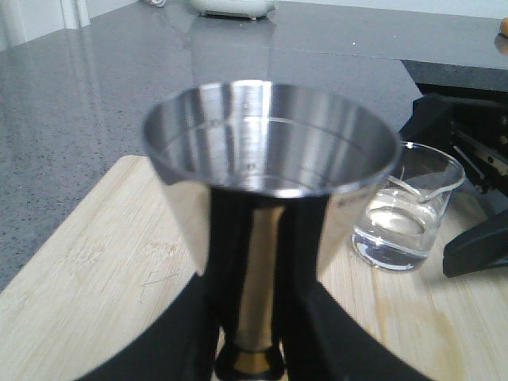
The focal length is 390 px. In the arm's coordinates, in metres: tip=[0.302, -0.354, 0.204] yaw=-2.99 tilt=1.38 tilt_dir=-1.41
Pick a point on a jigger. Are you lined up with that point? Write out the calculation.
Jigger: at (271, 168)
Where the gripper would land if it went straight down: (253, 285)
Gap right in the picture ≈ 0.003 m
Gap up in the picture ≈ 0.001 m
Picture right, in the arm's axes = (cos(yaw), sin(yaw)) = (cos(-2.99), sin(-2.99)) = (-0.989, -0.151)
Picture up, in the arm's axes = (-sin(yaw), cos(yaw)) = (0.151, -0.989)
Move = gap right · picture right + gap up · picture up = 0.003 · (-0.989, -0.151) + 0.001 · (0.151, -0.989) = (-0.003, -0.001) m
Goal = tip + move = (0.302, -0.354) + (-0.003, -0.001) = (0.299, -0.355) m
Distance to move = √((-0.003)² + (-0.001)²) = 0.003 m
Lined up (within 0.02 m)? 0.003 < 0.02, so yes
